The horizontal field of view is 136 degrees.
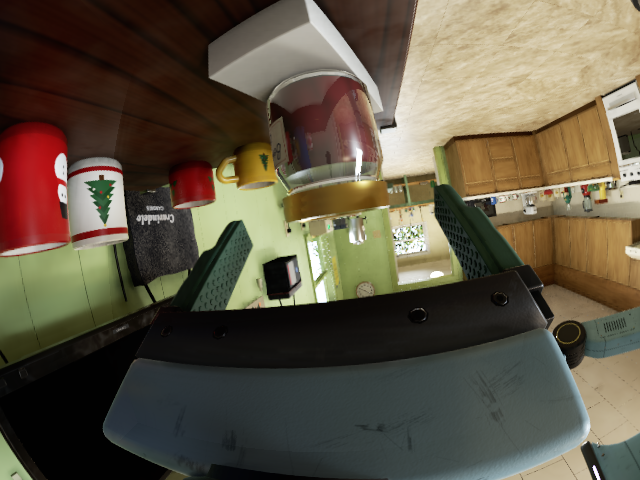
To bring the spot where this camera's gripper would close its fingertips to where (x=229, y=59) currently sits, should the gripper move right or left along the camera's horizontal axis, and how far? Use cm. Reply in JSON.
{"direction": "left", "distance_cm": 6.1}

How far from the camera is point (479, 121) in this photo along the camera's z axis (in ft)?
8.44

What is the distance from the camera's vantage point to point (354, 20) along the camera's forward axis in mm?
130

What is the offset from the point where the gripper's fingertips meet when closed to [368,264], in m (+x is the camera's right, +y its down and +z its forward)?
(0.737, 0.391, 3.954)

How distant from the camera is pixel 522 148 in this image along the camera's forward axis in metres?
2.95

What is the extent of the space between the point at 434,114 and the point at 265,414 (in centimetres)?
286.7

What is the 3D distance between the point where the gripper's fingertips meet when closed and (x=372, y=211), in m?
3.97

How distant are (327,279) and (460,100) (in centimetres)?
256.0

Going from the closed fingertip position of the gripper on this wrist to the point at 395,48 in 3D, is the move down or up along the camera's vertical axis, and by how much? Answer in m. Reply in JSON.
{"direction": "up", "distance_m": 0.134}

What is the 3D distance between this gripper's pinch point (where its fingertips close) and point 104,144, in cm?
26.1

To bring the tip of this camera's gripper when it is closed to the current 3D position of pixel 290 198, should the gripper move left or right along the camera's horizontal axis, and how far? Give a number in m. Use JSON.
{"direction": "left", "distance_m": 0.028}

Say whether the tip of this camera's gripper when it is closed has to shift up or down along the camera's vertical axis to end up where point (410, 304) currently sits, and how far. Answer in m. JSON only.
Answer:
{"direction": "down", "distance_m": 0.028}

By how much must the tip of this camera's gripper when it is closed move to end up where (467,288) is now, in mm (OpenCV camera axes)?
(26, 25, -93)

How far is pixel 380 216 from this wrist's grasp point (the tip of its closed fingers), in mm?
3977

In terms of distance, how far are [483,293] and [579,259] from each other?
4404 mm

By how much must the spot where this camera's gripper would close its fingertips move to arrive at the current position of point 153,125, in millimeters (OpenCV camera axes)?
(-173, -99, 62)

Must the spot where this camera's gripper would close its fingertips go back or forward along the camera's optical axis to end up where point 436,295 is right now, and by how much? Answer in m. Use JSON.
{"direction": "back", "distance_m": 0.092}

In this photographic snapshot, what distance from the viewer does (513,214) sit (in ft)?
11.78

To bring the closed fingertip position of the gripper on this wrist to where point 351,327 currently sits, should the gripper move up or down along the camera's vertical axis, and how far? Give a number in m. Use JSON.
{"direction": "down", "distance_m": 0.033}

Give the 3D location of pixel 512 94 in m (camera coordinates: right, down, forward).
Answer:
(1.748, -1.321, 1.762)
